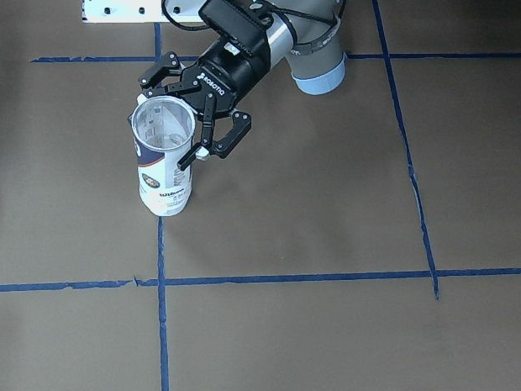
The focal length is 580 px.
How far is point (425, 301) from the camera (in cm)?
84.4
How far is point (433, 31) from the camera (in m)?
1.058
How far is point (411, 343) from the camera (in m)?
0.813
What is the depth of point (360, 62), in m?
1.015
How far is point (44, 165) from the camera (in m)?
0.904
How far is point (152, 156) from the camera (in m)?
0.708
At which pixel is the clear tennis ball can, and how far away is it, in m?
(163, 127), 0.772 m
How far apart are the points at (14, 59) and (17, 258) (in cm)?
35.9
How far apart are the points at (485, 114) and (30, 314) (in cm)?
79.7
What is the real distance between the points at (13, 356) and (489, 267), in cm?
69.9
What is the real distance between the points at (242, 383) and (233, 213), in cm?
24.9
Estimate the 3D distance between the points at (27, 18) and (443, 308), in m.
0.830
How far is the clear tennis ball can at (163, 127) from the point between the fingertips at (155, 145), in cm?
6.2
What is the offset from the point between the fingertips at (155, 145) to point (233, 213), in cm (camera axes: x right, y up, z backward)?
10.5, -8.6, -16.2
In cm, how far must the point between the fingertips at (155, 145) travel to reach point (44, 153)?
27.4
